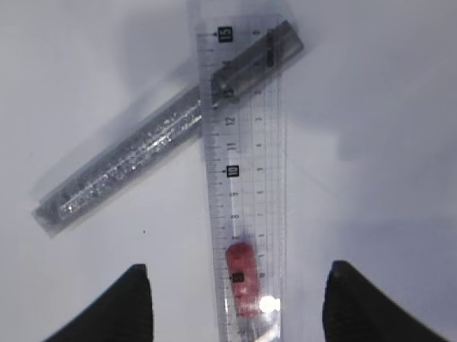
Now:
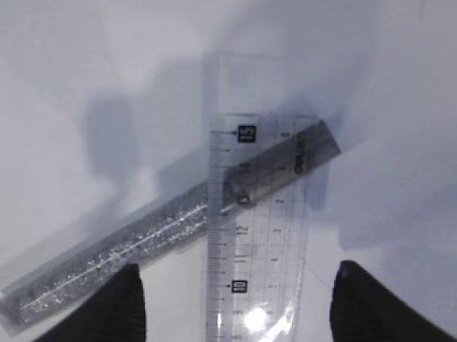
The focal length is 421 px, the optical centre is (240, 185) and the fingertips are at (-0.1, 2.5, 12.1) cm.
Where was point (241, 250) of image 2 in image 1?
[231, 139]
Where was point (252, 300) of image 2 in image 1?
[244, 182]
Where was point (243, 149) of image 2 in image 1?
[224, 48]
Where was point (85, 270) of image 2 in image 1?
[108, 169]
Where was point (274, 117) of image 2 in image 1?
[246, 18]
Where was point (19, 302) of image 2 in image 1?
[56, 203]
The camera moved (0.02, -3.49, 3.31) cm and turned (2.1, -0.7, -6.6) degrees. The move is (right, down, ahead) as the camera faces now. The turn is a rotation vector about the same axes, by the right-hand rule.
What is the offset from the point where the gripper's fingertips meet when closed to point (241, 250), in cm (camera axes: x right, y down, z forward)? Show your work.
In image 1: (231, 139)
Lens distortion: small
With the camera's turn undone = (231, 139) rotated by (-2.1, 0.7, 6.6) degrees = (241, 154)
Parallax in y = 154 - 250 = -96 px
Pixels from centre = 154 - 185 = -31 px
Depth = (focal length · move down - pixels from centre · move ahead) / parallax = (421 · (-3.49) - (-31) · 3.31) / (-96) = (-1469.29 - (-102.61)) / (-96) = -1366.68 / (-96) = 14.2 cm
Right of the camera = (x - centre x) · depth / focal length = (241 - 240) · 14.2 / 421 = 0.0 cm
Down from the camera = (y - centre y) · depth / focal length = (250 - 185) · 14.2 / 421 = 2.2 cm
From the fingertips = (right, down, depth) - fingertips = (0.0, 2.2, 14.2) - (-0.1, 2.5, 12.1) = (0.1, -0.3, 2.1) cm
Would closing now pinch that exact spot? no
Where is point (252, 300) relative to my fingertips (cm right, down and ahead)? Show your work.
In image 1: (244, 182)
Lens distortion: small
With the camera's turn undone = (244, 182) rotated by (-2.1, 0.7, 6.6) degrees = (249, 198)
Parallax in y = 198 - 300 = -102 px
Pixels from centre = 198 - 185 = 13 px
Depth = (focal length · move down - pixels from centre · move ahead) / parallax = (421 · (-3.49) - 13 · 3.31) / (-102) = (-1469.29 - 43.03) / (-102) = -1512.32 / (-102) = 14.8 cm
Right of the camera = (x - centre x) · depth / focal length = (252 - 240) · 14.8 / 421 = 0.4 cm
Down from the camera = (y - centre y) · depth / focal length = (300 - 185) · 14.8 / 421 = 4.0 cm
From the fingertips = (right, down, depth) - fingertips = (0.4, 4.0, 14.8) - (-0.1, 2.5, 12.1) = (0.5, 1.5, 2.7) cm
Would closing now pinch that exact spot? no
